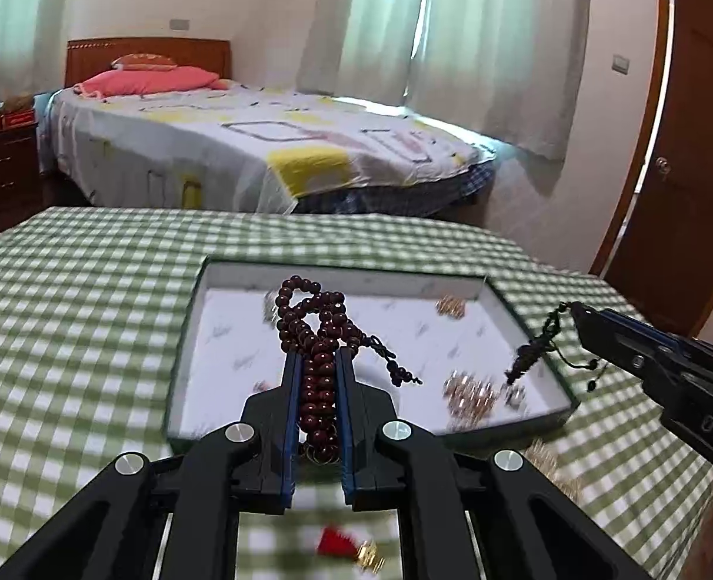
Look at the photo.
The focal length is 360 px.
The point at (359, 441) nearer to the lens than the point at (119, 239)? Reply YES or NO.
YES

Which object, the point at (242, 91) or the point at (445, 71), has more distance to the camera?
the point at (242, 91)

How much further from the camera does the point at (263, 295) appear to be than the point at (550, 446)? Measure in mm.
roughly 99mm

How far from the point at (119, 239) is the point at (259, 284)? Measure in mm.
roughly 216mm

